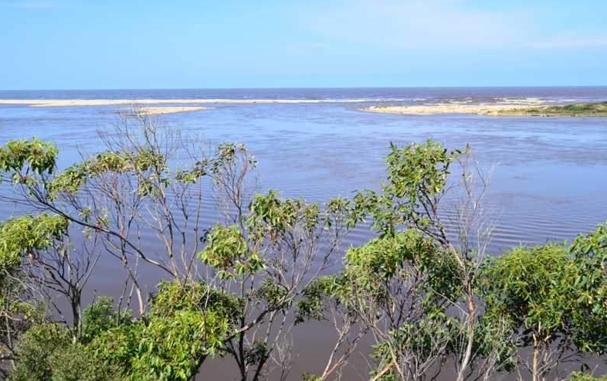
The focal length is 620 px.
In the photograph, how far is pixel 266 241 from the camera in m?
12.2

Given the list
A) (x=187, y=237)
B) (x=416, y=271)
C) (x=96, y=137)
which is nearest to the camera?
(x=416, y=271)

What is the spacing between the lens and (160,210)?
2025 cm

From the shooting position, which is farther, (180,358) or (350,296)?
(350,296)

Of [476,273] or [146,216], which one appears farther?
[146,216]

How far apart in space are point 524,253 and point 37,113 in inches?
3180

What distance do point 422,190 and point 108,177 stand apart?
202 inches

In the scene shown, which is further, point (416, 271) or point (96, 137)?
point (96, 137)

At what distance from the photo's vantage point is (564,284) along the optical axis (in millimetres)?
7984

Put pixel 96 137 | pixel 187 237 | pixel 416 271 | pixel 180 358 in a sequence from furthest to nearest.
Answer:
pixel 96 137
pixel 187 237
pixel 416 271
pixel 180 358

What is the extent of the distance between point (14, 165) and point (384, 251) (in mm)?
5261

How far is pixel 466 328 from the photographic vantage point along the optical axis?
360 inches

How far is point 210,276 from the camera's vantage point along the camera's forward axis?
13866 mm

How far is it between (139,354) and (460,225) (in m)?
4.76

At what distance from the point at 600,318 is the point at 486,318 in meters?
1.50

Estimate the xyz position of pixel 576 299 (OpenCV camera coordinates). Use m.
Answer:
(3.54, 1.41, 7.98)

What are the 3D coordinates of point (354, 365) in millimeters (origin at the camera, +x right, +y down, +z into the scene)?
(1011, 3504, 12297)

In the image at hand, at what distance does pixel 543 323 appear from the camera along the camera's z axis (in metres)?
8.35

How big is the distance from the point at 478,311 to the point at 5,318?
26.2 feet

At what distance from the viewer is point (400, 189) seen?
8.72m

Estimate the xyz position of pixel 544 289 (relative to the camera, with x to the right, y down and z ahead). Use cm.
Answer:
(329, 135, 839)

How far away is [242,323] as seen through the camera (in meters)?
9.37

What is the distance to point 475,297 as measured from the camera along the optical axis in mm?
12196
